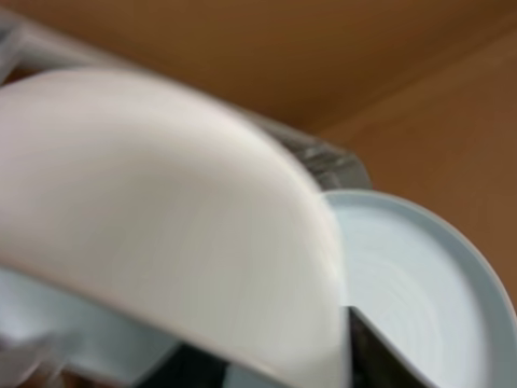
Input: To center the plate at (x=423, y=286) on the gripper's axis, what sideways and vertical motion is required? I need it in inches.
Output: right by 3.4 inches, down by 2.7 inches
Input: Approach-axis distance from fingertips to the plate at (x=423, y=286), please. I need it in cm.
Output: approx. 9.9 centimetres
